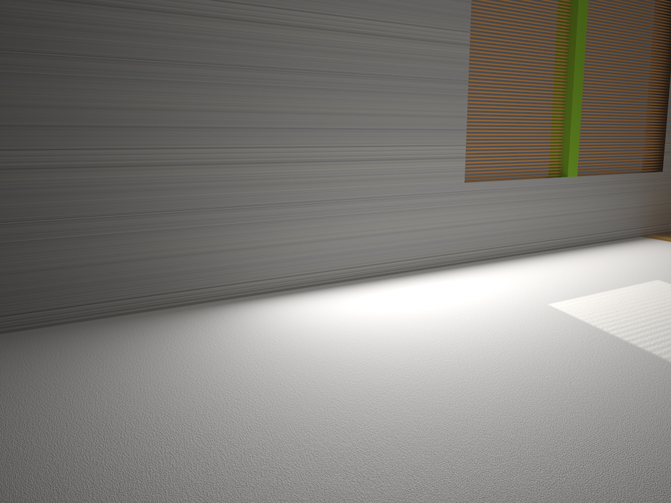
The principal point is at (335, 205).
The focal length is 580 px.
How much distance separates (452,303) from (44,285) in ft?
7.77

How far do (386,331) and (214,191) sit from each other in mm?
1345

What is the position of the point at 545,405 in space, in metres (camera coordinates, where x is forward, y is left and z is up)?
(2.31, -0.84, -0.80)

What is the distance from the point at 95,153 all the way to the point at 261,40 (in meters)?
1.21

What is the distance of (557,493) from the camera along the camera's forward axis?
1749 mm

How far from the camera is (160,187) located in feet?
11.1

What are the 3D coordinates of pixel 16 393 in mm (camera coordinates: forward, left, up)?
(2373, 1306, -771)

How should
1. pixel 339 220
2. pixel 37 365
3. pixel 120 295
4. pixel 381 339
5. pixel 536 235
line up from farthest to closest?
1. pixel 536 235
2. pixel 339 220
3. pixel 120 295
4. pixel 381 339
5. pixel 37 365

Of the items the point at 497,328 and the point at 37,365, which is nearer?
the point at 37,365

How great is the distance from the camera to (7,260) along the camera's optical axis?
3.02 meters

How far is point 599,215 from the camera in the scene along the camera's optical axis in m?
5.59

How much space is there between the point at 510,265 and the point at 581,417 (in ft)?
8.30

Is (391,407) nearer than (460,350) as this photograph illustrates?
Yes

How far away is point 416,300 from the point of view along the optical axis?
3695 millimetres

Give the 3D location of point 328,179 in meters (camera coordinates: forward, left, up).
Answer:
(3.97, 0.05, 0.17)

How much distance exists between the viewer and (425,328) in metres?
3.19

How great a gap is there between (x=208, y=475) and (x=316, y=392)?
666 mm

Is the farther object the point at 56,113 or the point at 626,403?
the point at 56,113

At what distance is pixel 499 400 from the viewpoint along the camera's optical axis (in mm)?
2346

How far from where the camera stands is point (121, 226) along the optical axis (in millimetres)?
3298

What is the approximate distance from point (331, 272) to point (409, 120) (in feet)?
4.12

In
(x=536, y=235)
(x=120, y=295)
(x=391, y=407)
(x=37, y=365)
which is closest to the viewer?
(x=391, y=407)

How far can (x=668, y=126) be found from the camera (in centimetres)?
602
